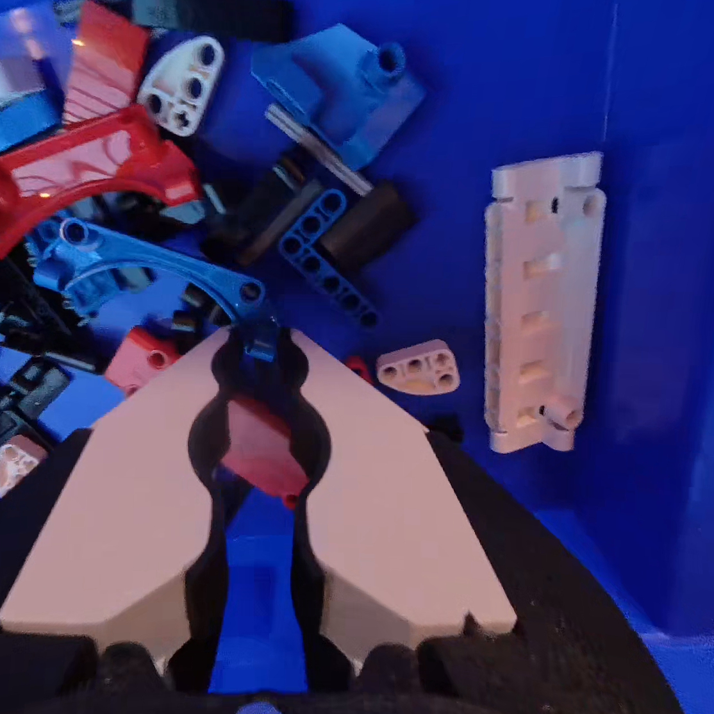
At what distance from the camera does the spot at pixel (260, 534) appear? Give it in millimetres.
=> Roughly 198 millimetres.
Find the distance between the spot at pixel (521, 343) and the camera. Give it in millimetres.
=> Looks like 164 millimetres.
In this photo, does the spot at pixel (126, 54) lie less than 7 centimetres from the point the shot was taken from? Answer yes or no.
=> No.
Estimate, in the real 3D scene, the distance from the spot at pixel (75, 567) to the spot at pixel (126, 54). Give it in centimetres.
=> 12.0 centimetres
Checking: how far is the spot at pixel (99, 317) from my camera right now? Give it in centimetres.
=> Maybe 15.8 centimetres.
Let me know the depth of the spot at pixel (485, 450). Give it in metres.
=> 0.191 metres.
